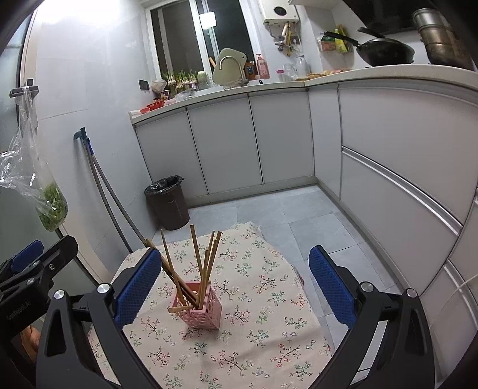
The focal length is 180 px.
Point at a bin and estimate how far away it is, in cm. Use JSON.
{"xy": [165, 196], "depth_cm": 106.3}
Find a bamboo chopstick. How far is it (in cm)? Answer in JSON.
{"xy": [175, 276], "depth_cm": 33.8}
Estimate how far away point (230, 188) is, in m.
1.336
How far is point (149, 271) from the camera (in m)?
0.093
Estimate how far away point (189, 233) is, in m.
1.126
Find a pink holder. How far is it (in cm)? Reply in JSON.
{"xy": [206, 318], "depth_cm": 30.3}
